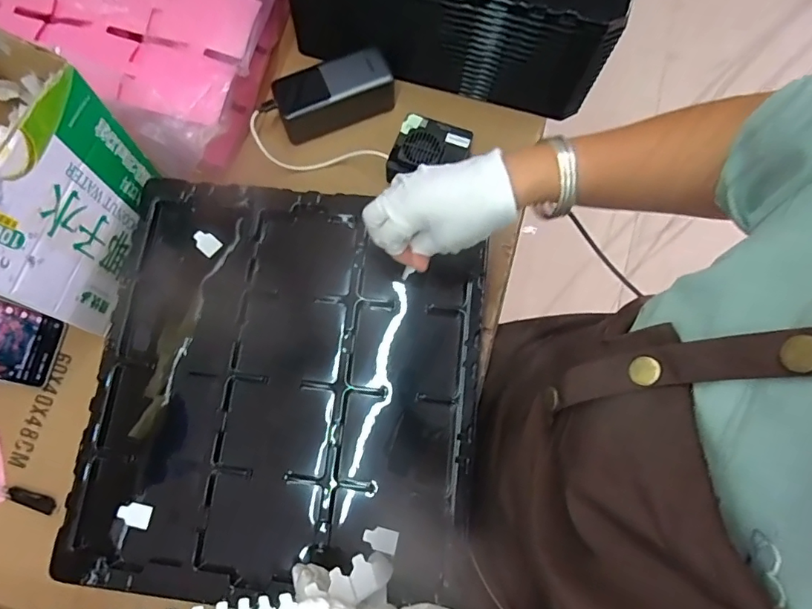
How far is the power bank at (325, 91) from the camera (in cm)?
57.0
